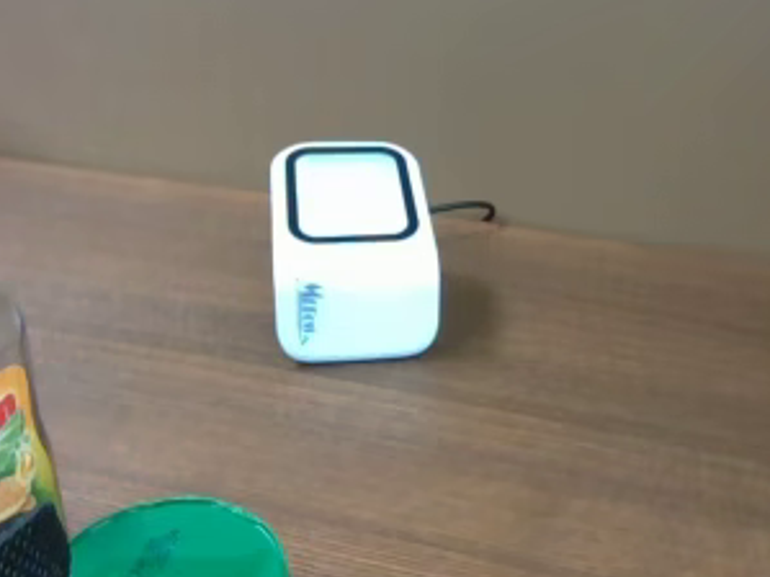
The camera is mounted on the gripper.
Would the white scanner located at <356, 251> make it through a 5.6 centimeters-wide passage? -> nope
